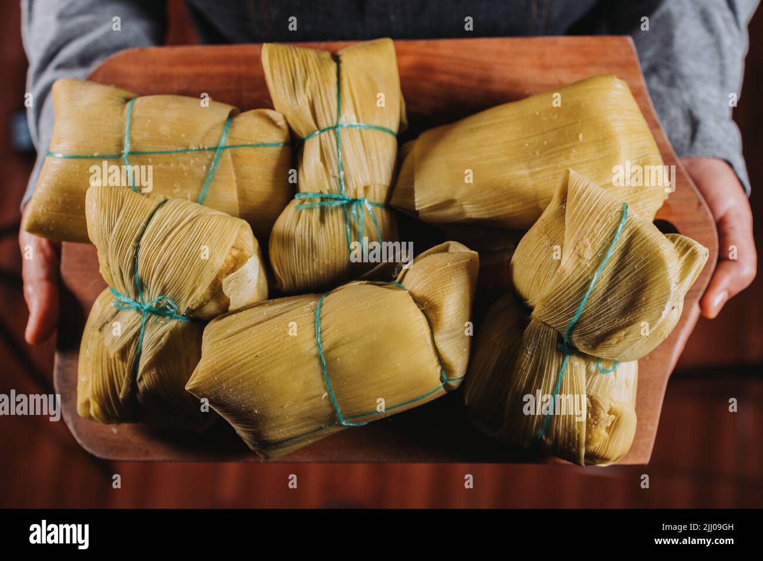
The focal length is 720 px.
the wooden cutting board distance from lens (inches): 16
